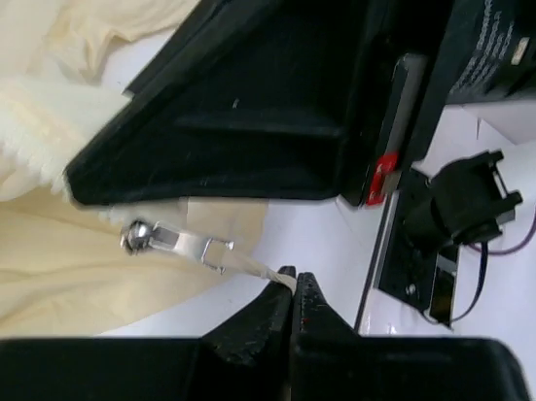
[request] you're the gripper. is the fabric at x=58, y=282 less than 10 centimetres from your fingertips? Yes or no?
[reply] No
